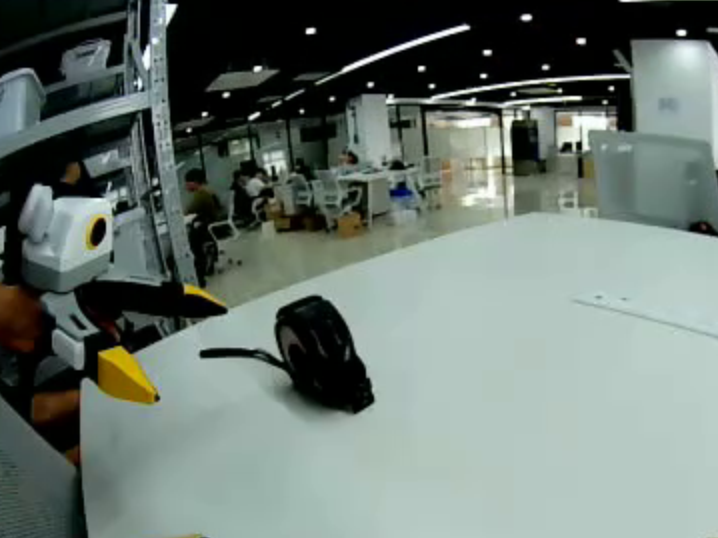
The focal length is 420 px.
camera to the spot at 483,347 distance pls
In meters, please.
0.404m.

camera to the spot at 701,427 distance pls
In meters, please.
0.215m.

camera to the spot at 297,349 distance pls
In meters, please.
0.368m.

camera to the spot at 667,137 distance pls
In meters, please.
0.984m.

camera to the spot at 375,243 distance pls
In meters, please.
4.287m.

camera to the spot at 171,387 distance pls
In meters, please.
0.449m.

